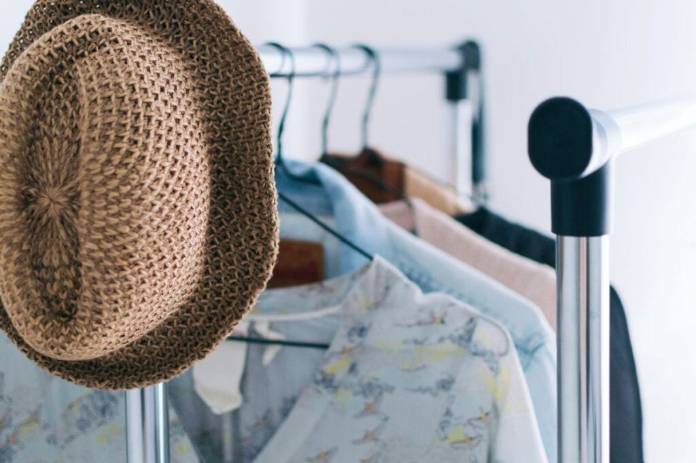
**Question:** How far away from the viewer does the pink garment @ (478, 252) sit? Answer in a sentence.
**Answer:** The camera sees the pink garment @ (478, 252) at a depth of 1045 mm.

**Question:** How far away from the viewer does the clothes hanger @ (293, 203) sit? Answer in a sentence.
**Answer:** The camera sees the clothes hanger @ (293, 203) at a depth of 957 mm.

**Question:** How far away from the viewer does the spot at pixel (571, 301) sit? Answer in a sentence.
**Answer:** The camera sees the spot at pixel (571, 301) at a depth of 704 mm.

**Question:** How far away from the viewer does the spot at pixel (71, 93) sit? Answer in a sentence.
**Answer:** The camera sees the spot at pixel (71, 93) at a depth of 685 mm.

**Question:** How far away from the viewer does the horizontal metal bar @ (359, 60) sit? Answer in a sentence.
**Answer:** The camera sees the horizontal metal bar @ (359, 60) at a depth of 1051 mm.

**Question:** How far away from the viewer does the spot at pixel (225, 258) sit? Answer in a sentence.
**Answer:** The camera sees the spot at pixel (225, 258) at a depth of 738 mm.

